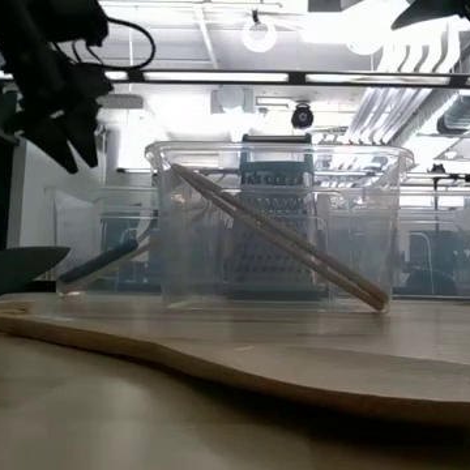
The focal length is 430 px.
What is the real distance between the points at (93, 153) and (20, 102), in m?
0.103
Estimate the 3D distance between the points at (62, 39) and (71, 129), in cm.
13.3
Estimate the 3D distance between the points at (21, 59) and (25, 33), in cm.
3.2
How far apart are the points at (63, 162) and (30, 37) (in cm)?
15.2
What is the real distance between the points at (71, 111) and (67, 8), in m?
0.139
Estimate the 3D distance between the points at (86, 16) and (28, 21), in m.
0.073
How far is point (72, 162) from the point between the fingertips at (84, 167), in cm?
2.5
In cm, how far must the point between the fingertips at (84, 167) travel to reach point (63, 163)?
2.9
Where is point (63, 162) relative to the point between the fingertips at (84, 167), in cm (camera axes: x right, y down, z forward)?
-2.8, -0.7, 0.1
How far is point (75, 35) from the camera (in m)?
0.548
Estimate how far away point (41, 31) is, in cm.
50.9
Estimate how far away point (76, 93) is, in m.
0.469
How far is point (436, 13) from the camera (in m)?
0.473
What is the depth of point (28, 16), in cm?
49.7
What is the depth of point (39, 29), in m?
0.508
